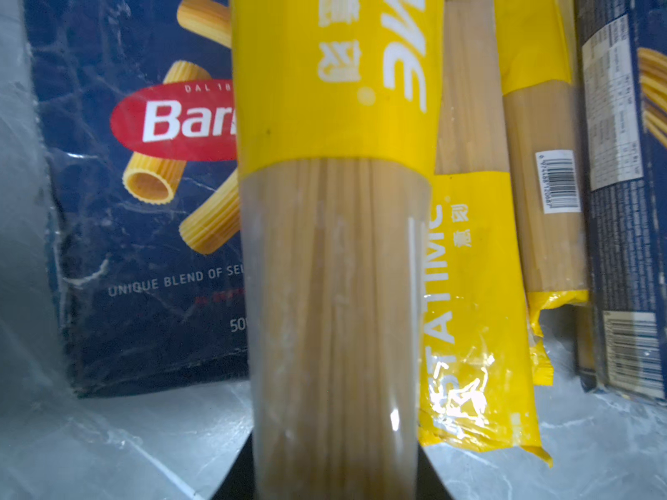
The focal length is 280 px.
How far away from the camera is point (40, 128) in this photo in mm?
113

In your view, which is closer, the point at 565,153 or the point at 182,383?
the point at 182,383

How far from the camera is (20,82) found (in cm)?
17.6

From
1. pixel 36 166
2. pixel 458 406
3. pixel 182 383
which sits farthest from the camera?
pixel 36 166

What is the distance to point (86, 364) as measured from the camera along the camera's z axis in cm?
10.7

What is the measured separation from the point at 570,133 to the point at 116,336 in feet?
0.904

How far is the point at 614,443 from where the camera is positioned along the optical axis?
204 millimetres

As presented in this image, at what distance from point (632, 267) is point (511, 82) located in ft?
0.433

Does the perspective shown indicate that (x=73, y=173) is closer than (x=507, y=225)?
Yes

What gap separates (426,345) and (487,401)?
41mm

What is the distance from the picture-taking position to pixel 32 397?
0.158 m

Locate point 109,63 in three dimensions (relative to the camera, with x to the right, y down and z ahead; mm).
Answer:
(-96, -75, 121)

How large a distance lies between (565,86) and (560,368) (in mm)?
186

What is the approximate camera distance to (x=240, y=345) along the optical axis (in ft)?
0.394

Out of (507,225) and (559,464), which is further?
(559,464)

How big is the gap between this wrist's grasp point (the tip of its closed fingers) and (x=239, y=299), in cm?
6.0

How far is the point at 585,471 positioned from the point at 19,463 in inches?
14.15

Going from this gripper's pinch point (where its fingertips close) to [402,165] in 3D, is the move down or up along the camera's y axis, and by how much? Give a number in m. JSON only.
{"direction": "up", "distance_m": 0.069}

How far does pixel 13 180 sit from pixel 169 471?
0.619 ft

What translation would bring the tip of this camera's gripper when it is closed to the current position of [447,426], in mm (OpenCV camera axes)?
(59, 33, 49)

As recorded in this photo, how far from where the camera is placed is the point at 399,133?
6.2 cm

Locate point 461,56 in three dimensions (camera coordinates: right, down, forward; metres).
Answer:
(0.074, -0.104, 0.162)

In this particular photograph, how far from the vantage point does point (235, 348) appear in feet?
0.392

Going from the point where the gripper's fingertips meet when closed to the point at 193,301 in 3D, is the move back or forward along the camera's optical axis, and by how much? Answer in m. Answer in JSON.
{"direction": "forward", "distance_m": 0.026}

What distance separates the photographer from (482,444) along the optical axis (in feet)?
0.466

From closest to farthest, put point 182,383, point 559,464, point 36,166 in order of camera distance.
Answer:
point 182,383
point 36,166
point 559,464

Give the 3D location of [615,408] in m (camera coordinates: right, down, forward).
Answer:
(0.212, 0.111, 0.207)
